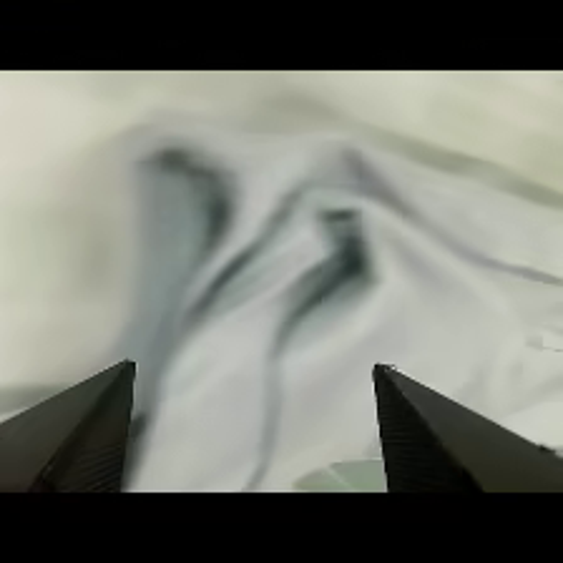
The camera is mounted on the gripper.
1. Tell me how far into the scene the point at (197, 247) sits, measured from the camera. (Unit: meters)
Depth: 0.246m.
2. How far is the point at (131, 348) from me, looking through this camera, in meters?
It's about 0.258m away.
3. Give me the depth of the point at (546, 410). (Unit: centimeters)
Looks like 45.1cm.
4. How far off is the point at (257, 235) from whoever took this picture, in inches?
I'd say 10.1in.
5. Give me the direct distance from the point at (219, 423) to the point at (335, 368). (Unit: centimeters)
They're about 6.8cm apart.
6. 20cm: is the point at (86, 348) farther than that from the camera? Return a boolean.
true
